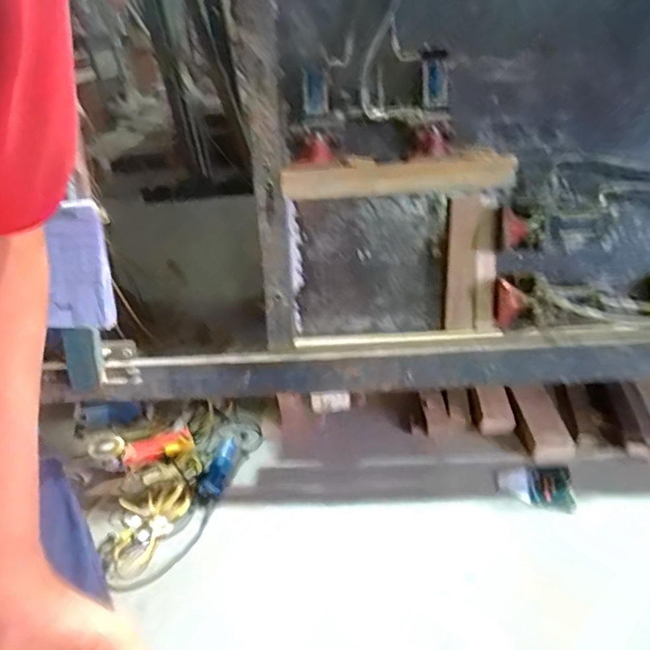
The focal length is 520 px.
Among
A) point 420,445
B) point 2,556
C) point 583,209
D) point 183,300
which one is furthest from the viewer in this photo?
point 183,300

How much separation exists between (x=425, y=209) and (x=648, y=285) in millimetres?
567

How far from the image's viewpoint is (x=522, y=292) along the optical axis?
1334 millimetres

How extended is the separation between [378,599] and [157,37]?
2.129m

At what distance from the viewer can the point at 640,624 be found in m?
1.107

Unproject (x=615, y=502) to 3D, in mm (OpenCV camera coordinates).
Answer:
(725, 442, 1307)

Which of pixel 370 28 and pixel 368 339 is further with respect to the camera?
pixel 368 339

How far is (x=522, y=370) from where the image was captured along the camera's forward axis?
1243mm

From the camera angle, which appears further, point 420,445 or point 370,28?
point 420,445

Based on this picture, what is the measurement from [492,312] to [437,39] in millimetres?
658

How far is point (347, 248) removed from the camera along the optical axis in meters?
1.429

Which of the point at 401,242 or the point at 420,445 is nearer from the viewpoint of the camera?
the point at 401,242

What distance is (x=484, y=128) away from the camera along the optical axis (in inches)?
50.90

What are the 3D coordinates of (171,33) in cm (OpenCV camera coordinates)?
(-59.8, -113.6, 204.3)

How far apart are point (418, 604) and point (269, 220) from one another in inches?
39.18

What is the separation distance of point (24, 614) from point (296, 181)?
1.172m

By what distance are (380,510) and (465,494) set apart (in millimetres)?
248

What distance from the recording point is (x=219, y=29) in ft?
6.357

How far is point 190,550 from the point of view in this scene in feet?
4.430

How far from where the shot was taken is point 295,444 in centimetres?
166.8

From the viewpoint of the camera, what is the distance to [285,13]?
1.223 meters

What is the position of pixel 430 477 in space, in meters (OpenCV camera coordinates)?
(0.305, 0.440, 1.511)

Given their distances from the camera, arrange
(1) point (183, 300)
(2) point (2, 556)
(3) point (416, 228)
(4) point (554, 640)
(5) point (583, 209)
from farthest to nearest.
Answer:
(1) point (183, 300)
(3) point (416, 228)
(5) point (583, 209)
(4) point (554, 640)
(2) point (2, 556)
